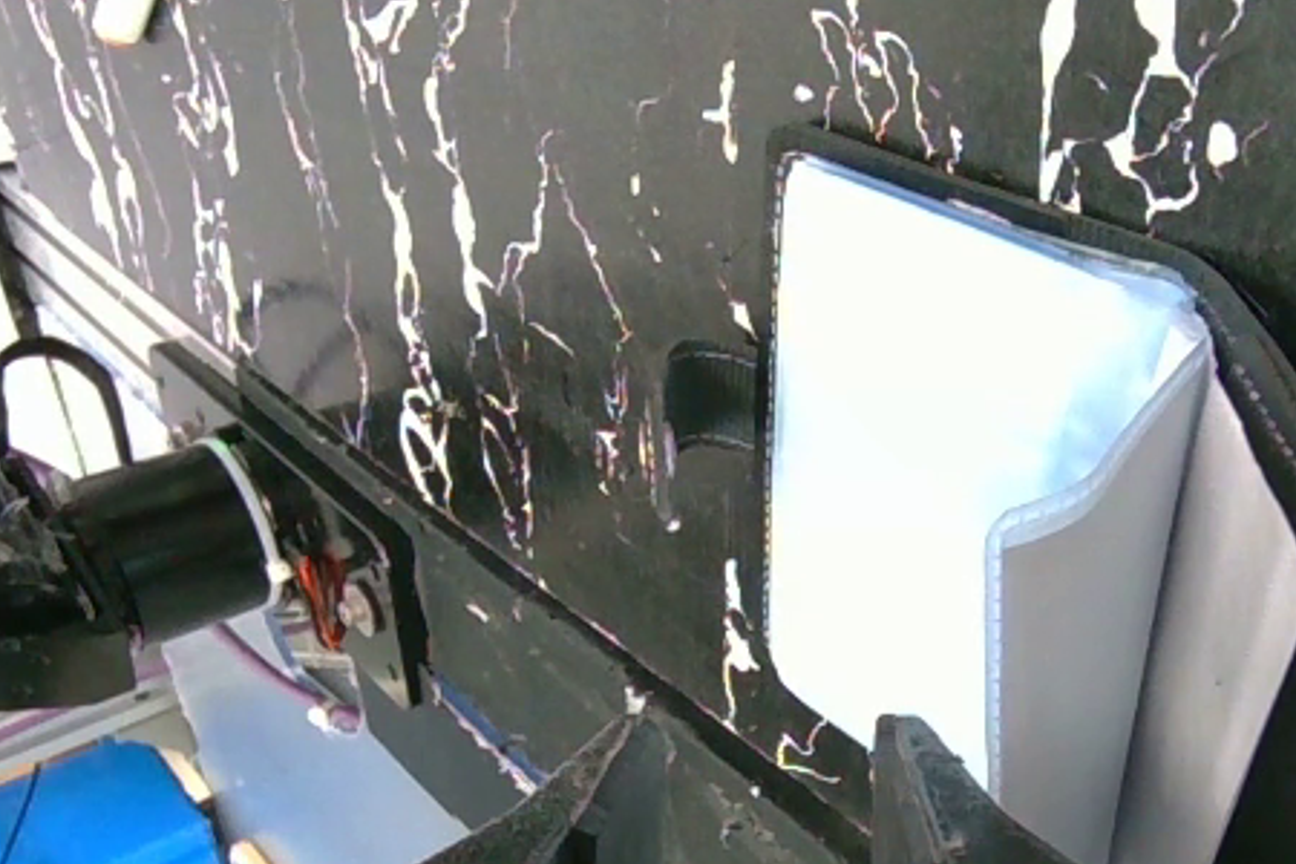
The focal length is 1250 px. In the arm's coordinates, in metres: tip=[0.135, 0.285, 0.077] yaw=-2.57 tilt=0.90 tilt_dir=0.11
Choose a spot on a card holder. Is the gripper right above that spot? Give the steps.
Card holder: pixel (957, 465)
Spot straight below the gripper: (1085, 571)
Offset right in the picture ≈ -0.016 m
Offset up in the picture ≈ 0.016 m
Picture right, in the arm's axes = (cos(yaw), sin(yaw)) = (cos(-2.57), sin(-2.57)) = (-0.841, -0.541)
Picture up, in the arm's axes = (-sin(yaw), cos(yaw)) = (0.541, -0.841)
Move = offset right × picture right + offset up × picture up = -0.016 × (-0.841, -0.541) + 0.016 × (0.541, -0.841) = (0.022, -0.005) m
Target = tip + move = (0.135, 0.285) + (0.022, -0.005) = (0.157, 0.280) m
Length of the move = √(0.022² + (-0.005)²) = 0.023 m
Lined up (within 0.02 m)? 0.023 ≥ 0.02, so no
